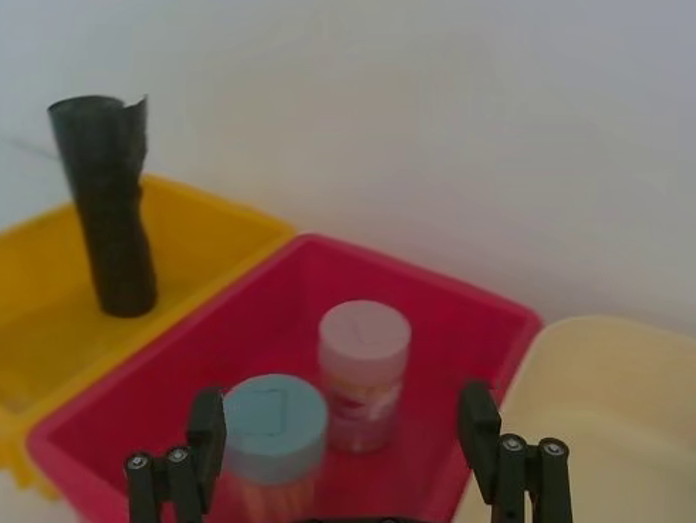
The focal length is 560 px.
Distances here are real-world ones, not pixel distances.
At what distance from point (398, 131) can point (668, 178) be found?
0.593ft

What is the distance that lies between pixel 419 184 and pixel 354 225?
0.075m

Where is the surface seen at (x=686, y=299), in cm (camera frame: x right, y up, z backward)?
(22.5, -2.5, -38.4)

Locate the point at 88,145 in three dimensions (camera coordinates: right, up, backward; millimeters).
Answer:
(-163, 73, -344)

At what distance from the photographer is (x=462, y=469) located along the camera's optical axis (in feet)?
0.813

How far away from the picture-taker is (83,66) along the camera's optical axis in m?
0.568

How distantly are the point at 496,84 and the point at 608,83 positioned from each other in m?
0.067

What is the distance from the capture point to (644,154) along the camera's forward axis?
0.358 meters

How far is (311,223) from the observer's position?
51.1cm

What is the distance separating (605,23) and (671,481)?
0.905ft

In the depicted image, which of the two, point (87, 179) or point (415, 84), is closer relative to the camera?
point (87, 179)

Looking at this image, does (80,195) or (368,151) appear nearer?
(80,195)

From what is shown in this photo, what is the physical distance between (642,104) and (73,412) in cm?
36.2

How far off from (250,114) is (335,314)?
24.4 centimetres

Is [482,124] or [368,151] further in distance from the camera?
[368,151]

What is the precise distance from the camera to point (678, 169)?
1.160 ft

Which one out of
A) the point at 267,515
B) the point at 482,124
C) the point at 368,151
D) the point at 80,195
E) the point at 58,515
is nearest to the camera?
the point at 267,515

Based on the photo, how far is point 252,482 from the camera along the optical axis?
0.244 metres

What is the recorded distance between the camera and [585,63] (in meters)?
0.351

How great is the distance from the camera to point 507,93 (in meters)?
0.378

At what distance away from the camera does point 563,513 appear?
13.0cm

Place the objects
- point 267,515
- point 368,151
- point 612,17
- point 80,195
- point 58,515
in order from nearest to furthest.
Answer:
point 267,515 → point 58,515 → point 612,17 → point 80,195 → point 368,151

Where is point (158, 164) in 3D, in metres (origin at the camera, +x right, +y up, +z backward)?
(-0.199, 0.102, -0.579)
